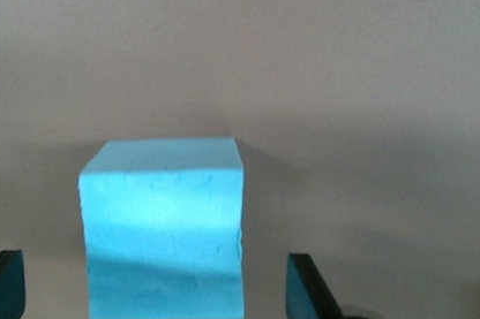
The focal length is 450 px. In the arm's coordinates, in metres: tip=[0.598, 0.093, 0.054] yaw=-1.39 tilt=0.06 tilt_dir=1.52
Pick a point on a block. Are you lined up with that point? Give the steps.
Block: pixel (163, 226)
Going straight down, the gripper lands at: (160, 259)
Offset right in the image ≈ 0.001 m
Offset up in the image ≈ 0.013 m
Image right, in the arm's axes = (cos(yaw), sin(yaw)) = (cos(-1.39), sin(-1.39)) = (0.180, -0.984)
Image up, in the arm's axes = (-sin(yaw), cos(yaw)) = (0.984, 0.180)
Move = offset right * image right + offset up * image up = 0.001 * (0.180, -0.984) + 0.013 * (0.984, 0.180) = (0.013, 0.001) m
Target = tip + move = (0.598, 0.093) + (0.013, 0.001) = (0.611, 0.094) m
Distance to move = sqrt(0.013^2 + 0.001^2) = 0.013 m
Lined up (within 0.02 m)? 0.013 < 0.02, so yes
